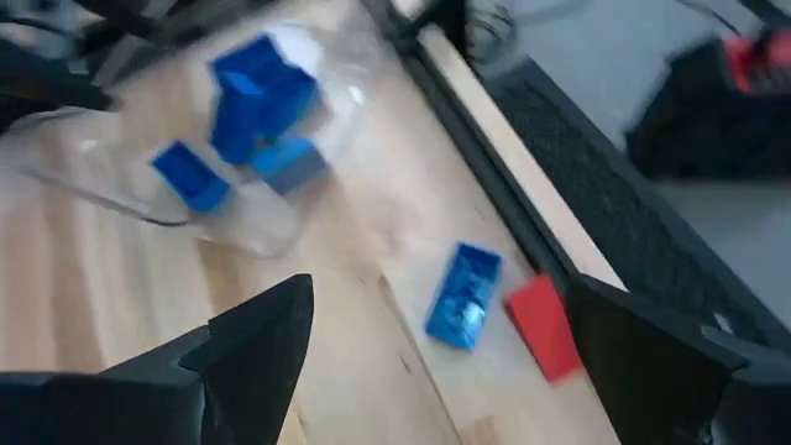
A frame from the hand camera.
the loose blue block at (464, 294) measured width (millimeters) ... 33
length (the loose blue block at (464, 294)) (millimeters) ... 66
